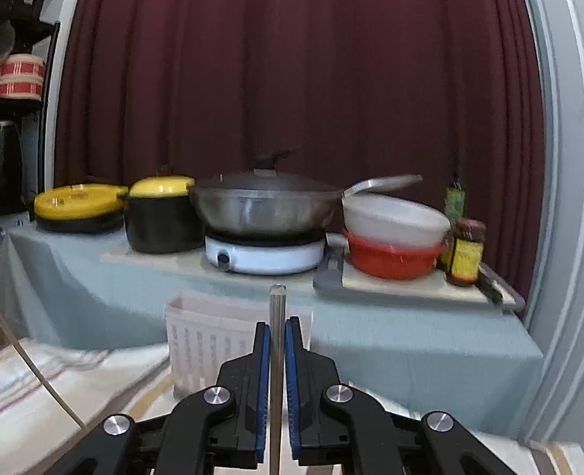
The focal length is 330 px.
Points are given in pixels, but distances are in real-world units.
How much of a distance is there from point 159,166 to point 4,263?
650mm

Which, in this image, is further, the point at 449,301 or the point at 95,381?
the point at 449,301

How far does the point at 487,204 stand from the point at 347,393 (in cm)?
85.3

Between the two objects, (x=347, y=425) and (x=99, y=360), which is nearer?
(x=347, y=425)

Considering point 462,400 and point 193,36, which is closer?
point 462,400

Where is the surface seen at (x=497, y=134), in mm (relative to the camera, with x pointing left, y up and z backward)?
(-538, 273, -694)

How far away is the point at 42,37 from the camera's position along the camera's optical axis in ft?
2.808

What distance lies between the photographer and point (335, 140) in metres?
0.952

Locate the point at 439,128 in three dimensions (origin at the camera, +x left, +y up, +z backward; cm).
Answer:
(-45.1, 33.5, -87.6)

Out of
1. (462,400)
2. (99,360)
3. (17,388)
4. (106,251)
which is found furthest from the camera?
(106,251)

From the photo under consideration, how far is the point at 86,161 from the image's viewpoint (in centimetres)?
112.4

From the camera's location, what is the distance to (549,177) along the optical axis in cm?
71.3

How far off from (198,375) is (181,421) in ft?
1.211

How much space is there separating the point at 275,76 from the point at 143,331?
81.1 centimetres

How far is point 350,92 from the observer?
0.911 metres

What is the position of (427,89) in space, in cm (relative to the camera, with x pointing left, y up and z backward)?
(-41.7, 45.4, -85.3)

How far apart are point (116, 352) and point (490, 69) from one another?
3.669 feet

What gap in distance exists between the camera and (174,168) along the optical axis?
1.099 m

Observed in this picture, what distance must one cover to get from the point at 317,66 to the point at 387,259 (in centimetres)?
65.9

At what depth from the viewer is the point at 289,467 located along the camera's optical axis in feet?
1.003

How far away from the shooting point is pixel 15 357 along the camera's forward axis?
1.302 ft

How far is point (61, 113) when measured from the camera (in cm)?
102.7

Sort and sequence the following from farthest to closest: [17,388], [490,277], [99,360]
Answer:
[490,277] > [99,360] > [17,388]
